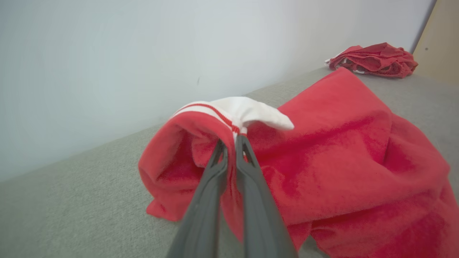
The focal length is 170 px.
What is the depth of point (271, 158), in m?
0.154
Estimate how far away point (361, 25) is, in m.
0.628
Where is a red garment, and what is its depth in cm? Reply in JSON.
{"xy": [383, 60], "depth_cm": 33.4}
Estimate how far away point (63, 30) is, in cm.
29.1
